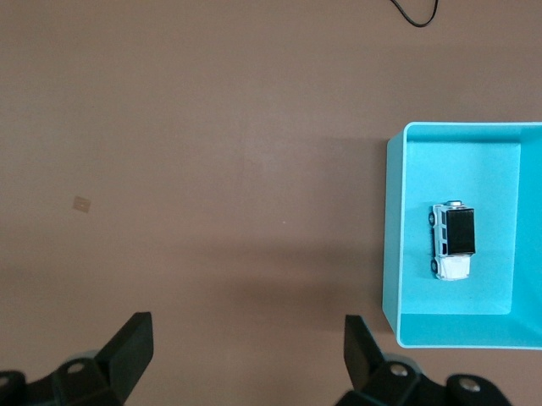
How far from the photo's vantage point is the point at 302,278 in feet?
1.850

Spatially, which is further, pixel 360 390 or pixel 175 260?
pixel 175 260

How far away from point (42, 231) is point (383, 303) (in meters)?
0.604

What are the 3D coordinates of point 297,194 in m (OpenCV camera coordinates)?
(0.041, -0.017, 0.555)

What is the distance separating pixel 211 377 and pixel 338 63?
585 millimetres

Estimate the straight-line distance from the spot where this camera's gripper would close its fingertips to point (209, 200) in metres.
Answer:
0.413

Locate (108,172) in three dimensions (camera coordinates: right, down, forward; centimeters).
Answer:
(-28.2, -5.6, 56.1)

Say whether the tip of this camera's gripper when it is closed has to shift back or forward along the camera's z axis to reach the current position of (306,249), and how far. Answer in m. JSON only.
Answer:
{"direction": "forward", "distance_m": 0.397}

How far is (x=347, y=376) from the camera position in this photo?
0.573m

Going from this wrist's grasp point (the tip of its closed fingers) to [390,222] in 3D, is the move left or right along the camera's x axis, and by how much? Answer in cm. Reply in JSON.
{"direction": "right", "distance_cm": 19.6}

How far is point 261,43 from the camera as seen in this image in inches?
21.27

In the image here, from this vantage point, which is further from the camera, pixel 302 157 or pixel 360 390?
pixel 302 157

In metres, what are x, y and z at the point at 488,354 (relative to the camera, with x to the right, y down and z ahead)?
(0.375, 0.263, 0.565)

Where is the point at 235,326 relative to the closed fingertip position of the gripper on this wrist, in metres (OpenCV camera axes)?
(-0.054, 0.155, 0.409)

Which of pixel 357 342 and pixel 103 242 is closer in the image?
pixel 357 342

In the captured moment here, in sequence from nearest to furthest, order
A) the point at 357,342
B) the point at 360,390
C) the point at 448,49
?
1. the point at 360,390
2. the point at 357,342
3. the point at 448,49

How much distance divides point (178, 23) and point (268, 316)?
1.709ft

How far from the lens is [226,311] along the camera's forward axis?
1.874ft

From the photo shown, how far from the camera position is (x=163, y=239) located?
0.566 metres

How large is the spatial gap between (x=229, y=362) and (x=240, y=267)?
173 mm

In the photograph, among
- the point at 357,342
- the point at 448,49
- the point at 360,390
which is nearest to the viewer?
the point at 360,390

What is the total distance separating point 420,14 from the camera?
1.742ft

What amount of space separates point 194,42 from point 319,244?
39.9 centimetres

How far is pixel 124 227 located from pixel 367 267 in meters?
0.425

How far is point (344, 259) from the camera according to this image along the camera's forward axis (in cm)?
56.0

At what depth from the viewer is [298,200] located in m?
0.556

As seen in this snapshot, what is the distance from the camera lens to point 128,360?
12.5 cm
